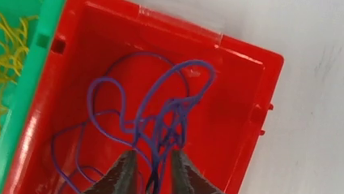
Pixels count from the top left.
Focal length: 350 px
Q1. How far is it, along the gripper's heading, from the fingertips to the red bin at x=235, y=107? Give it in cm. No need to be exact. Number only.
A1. 5

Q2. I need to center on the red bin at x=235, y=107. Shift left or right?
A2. right

